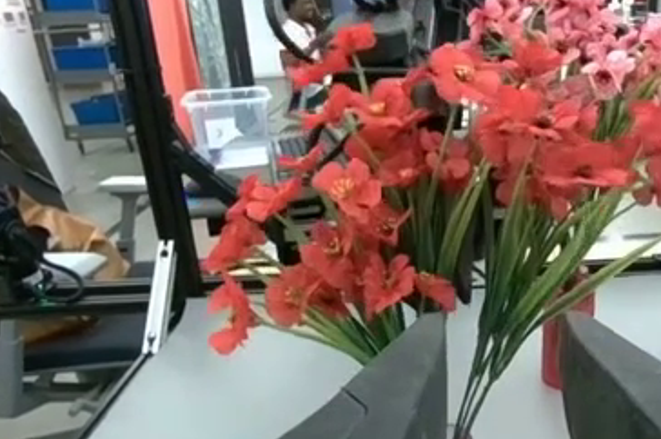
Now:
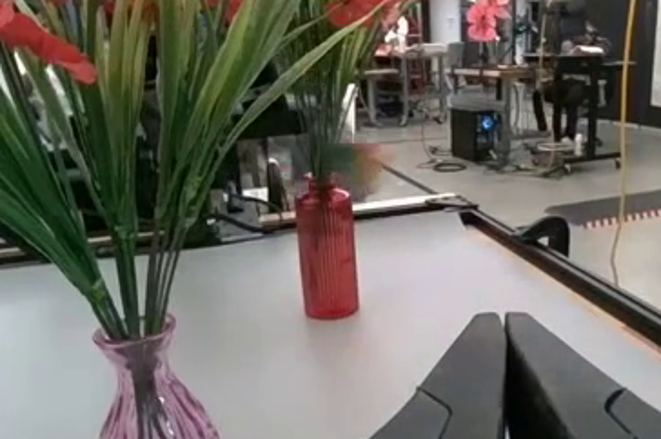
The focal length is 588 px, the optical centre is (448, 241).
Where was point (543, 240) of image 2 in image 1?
out of view
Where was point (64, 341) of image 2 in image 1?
hidden
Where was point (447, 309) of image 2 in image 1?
out of view
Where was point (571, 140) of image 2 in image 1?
out of view
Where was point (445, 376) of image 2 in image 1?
on the gripper
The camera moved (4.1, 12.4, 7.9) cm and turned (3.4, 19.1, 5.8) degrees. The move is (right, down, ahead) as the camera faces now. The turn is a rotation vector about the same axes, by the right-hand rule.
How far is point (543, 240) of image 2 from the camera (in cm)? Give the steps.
Match in image 1: out of view, so can't triangulate
Depth by eye ≈ 72.2 cm
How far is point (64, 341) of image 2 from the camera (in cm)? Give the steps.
Match in image 1: hidden, so can't triangulate
Depth by eye ≈ 50.1 cm
